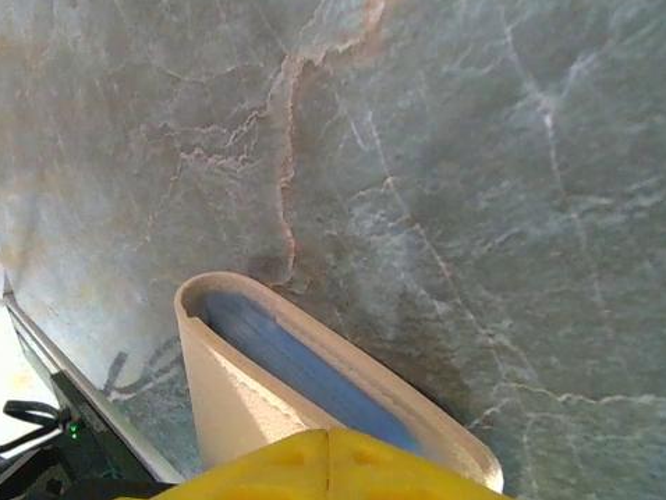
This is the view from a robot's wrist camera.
the surface at x=106, y=20 z distance from camera:
0.146 m.
the card holder at x=230, y=403 depth (from camera):
0.117 m.
shallower of the surface at x=270, y=339 and the surface at x=651, y=481:
The surface at x=651, y=481.
front-most of the surface at x=91, y=237, the surface at x=272, y=151:
The surface at x=272, y=151.
the surface at x=106, y=20 distance from the card holder at x=230, y=403:
0.106 m.
